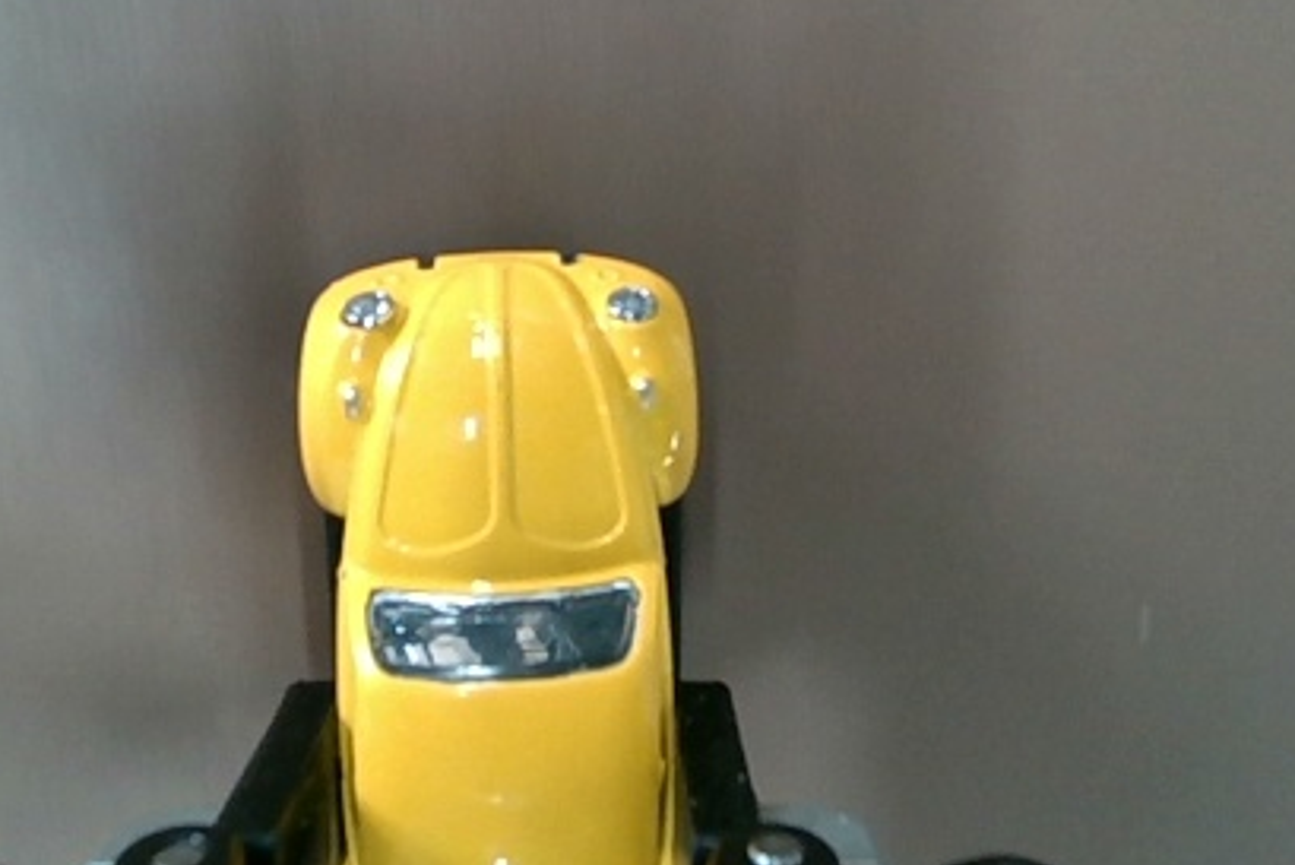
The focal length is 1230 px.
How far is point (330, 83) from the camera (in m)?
0.15
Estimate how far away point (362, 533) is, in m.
0.13
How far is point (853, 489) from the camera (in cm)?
17.3
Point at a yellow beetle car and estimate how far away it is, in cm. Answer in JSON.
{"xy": [498, 403], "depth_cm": 13.3}
